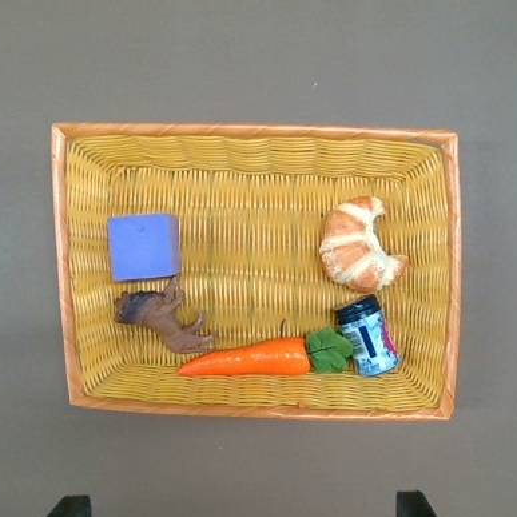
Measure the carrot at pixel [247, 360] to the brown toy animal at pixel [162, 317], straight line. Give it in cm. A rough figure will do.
Approx. 10 cm
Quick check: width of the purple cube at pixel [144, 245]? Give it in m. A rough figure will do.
Approx. 0.07 m
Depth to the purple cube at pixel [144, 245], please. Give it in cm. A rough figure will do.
Approx. 51 cm
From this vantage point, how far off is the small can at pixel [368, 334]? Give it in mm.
Approx. 523 mm
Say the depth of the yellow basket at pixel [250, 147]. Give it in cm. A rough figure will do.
Approx. 51 cm
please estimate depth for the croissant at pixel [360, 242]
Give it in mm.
Approx. 517 mm
